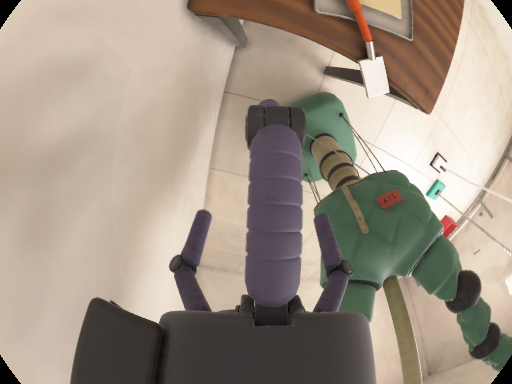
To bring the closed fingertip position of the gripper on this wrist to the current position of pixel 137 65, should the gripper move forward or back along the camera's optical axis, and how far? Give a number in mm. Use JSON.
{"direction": "forward", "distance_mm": 37}

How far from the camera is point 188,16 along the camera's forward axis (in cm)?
21.9

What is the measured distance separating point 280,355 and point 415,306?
490.9cm

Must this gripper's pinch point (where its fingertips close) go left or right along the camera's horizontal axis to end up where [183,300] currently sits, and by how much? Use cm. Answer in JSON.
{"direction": "left", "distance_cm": 4.7}

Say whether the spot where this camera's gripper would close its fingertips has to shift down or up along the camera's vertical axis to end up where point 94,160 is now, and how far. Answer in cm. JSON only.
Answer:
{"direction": "up", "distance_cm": 3.5}

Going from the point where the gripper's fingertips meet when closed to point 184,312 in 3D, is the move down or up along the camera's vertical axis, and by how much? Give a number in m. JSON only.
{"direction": "down", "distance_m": 0.034}

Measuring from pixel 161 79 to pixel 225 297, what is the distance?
2.433 metres

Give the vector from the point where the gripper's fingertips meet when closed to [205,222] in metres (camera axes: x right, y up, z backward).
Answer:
(-0.046, -0.025, -0.006)

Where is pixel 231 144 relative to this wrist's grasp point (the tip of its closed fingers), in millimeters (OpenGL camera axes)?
(-176, 327, -1096)

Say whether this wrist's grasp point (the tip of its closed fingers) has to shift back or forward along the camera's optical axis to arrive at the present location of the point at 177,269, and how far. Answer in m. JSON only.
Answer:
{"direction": "back", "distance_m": 0.026}

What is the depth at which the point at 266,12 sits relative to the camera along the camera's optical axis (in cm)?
20.2

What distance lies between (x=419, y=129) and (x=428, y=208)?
1.323 meters

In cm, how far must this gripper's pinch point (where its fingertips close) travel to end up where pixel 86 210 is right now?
21.0

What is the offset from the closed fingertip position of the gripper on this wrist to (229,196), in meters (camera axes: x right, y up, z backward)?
(-0.230, -0.039, -1.399)

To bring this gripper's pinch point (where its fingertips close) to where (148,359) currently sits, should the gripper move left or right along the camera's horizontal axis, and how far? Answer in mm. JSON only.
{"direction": "left", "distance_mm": 32}

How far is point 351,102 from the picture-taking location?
99.5 cm

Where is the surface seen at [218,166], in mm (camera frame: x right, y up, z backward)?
(-281, 191, -1342)

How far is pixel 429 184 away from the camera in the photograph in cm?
138.8

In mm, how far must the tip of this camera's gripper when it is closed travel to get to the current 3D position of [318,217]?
51

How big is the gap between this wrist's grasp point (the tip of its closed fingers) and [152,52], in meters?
0.267
